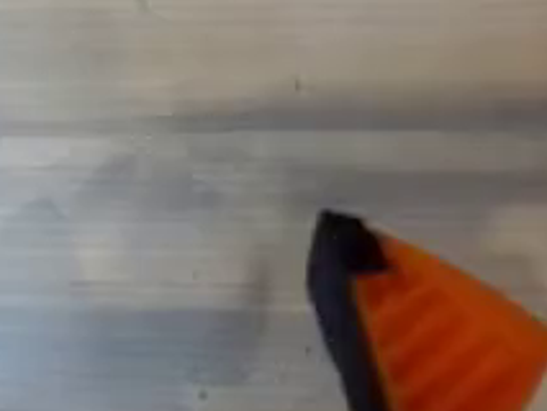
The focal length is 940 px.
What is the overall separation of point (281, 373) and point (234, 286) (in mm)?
32

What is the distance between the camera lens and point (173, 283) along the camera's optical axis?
1.000ft

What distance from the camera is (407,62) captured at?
309mm

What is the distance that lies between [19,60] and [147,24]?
43 mm

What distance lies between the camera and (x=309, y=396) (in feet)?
1.020

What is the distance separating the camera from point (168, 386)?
30.6cm

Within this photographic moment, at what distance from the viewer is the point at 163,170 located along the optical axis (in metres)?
0.303

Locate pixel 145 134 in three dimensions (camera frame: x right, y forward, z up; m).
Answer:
(-0.041, 0.302, 0.023)

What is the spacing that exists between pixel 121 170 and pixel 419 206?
9.4 cm

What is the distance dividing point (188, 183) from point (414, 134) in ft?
0.236

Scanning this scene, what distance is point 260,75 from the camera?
30.5cm

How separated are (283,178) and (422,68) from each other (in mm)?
54

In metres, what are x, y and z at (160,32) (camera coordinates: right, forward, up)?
(-0.036, 0.301, 0.055)

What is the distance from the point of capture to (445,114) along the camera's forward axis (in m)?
0.311

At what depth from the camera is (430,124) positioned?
311mm

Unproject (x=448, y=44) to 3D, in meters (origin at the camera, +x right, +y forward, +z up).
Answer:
(0.052, 0.310, 0.050)

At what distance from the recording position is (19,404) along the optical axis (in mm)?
301
